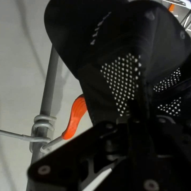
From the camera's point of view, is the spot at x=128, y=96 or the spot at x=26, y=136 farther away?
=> the spot at x=26, y=136
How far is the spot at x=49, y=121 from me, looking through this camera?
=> 0.516 meters
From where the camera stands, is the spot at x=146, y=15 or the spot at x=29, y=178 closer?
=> the spot at x=29, y=178
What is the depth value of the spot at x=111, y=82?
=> 0.162 meters
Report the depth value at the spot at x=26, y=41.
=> 0.843 meters
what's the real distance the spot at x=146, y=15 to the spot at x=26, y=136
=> 0.401 meters
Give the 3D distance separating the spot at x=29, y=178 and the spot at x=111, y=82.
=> 0.101 meters
